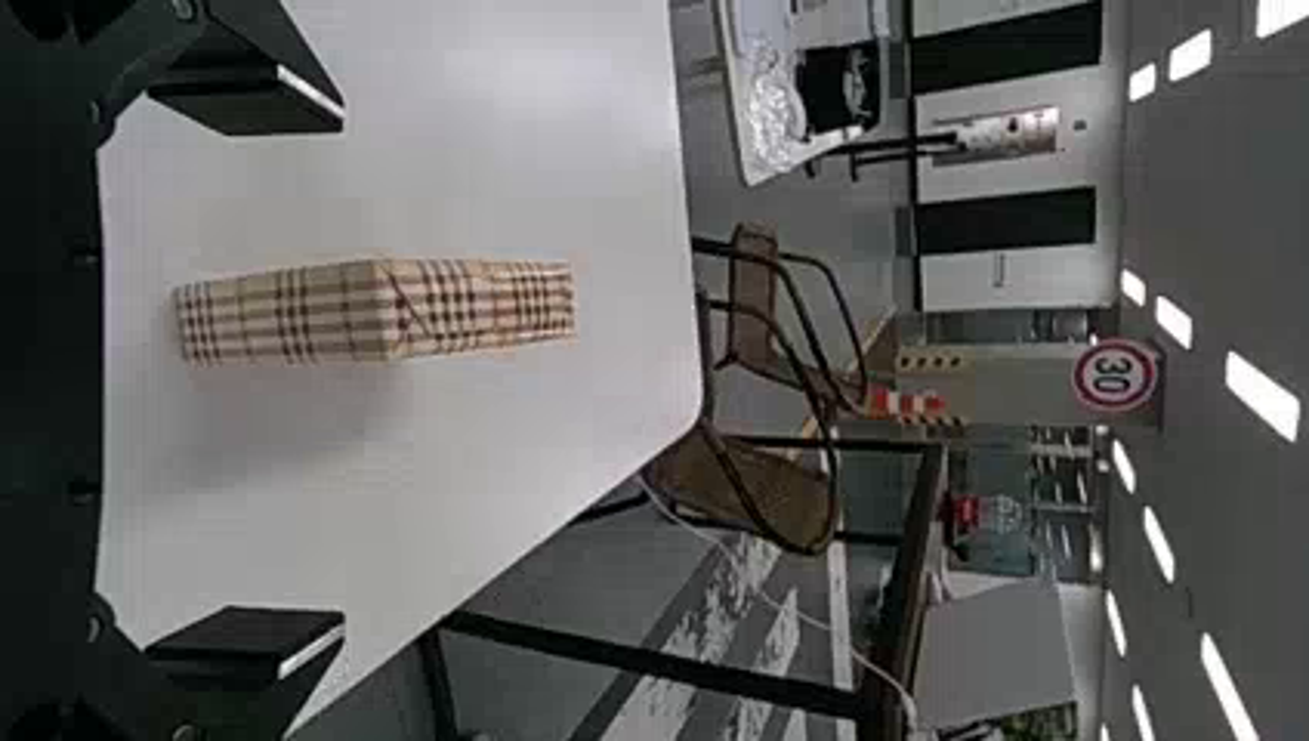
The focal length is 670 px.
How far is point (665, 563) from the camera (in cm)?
276.7
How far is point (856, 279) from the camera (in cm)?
665.9
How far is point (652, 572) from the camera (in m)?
2.660
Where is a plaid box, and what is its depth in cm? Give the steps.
Position in the image: (387, 313)
Opposite edges: (372, 260), (375, 358)
Size in pixels = sqrt((375 - 372)**2 + (358 - 260)**2) = 98 px
Actual size ~ 2.9 cm
Distance = focal length * actual size / size in pixels = 670 * 2.9 / 98 = 19.8 cm
